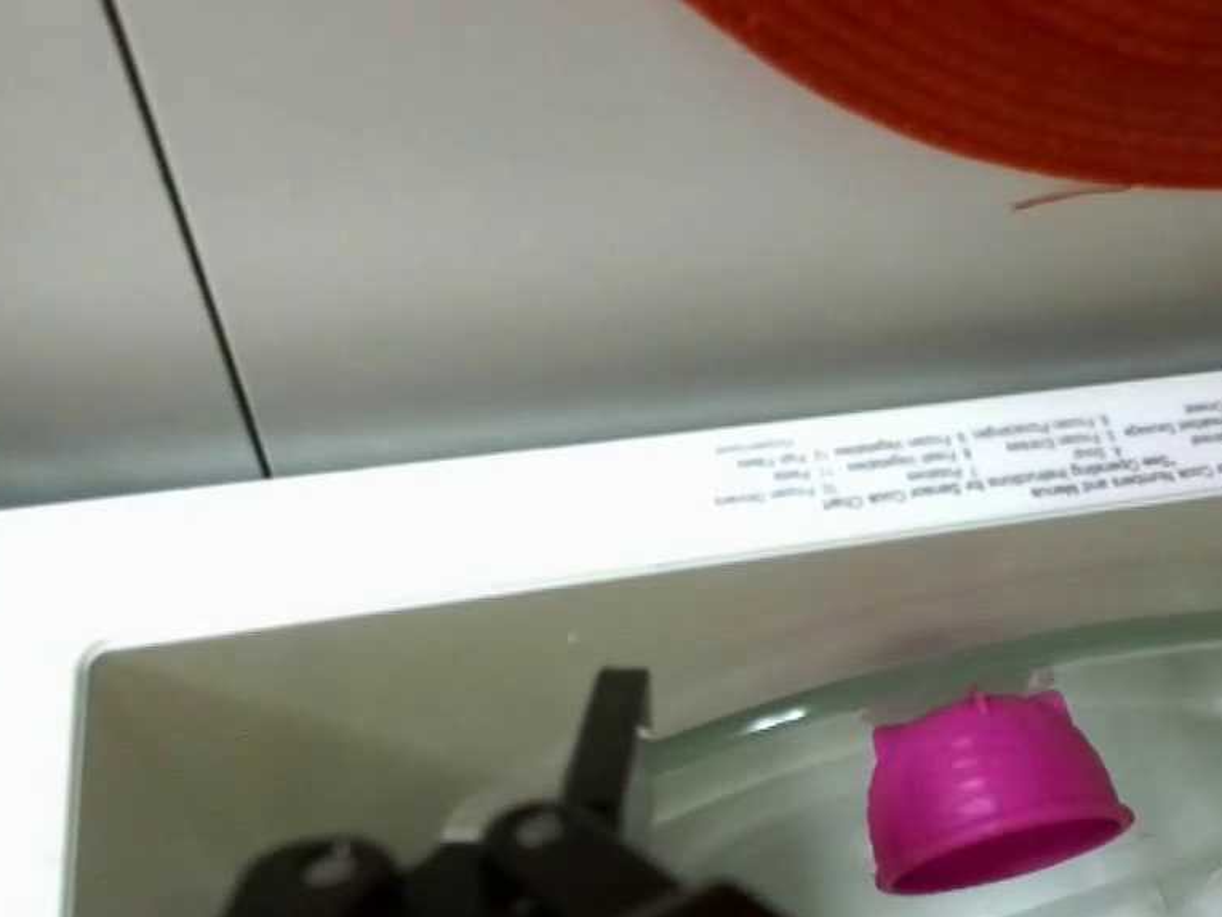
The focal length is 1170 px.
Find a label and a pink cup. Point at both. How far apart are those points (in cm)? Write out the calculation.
Label: at (1149, 445), depth ≈ 25.3 cm
Pink cup: at (992, 794), depth ≈ 24.9 cm
Difference in the image plane ≈ 8.2 cm
Depth difference = 25.3 - 24.9 = 0.4 cm
Distance = √(difference in the image plane² + depth difference²) = √(8.2² + 0.4²) = 8.2 cm
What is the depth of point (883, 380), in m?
0.286
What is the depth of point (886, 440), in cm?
24.7
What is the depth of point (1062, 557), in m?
0.263
